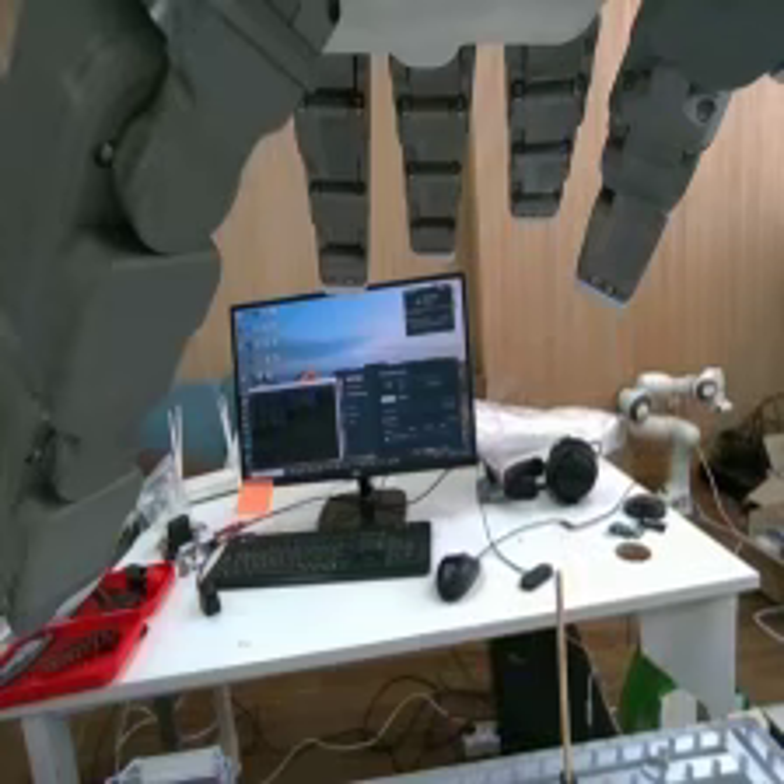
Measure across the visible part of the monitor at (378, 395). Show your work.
Actual span ~ 53.5 cm
Opposite edges: (240, 404), (471, 389)
Span in the image = sqrt((471 - 240)**2 + (404 - 389)**2) = 231 px
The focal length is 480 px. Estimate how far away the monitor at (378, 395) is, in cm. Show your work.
Distance from the camera = focal length * actual span / span in the image = 480 * 53.5 / 231 = 111.2 cm
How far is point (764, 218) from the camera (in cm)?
278.9
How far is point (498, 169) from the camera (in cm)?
258.0
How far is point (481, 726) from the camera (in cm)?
155.1
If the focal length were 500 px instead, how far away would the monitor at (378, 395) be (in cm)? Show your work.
Distance from the camera = focal length * actual span / span in the image = 500 * 53.5 / 231 = 115.8 cm
